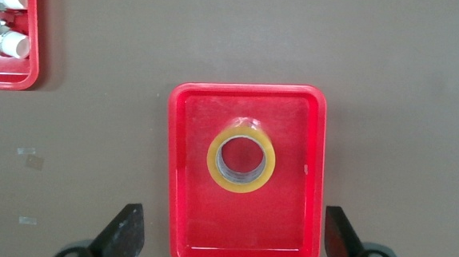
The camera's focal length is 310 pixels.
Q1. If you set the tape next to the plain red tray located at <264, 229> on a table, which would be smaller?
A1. The tape.

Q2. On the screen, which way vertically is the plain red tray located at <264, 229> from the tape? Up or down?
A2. Down.

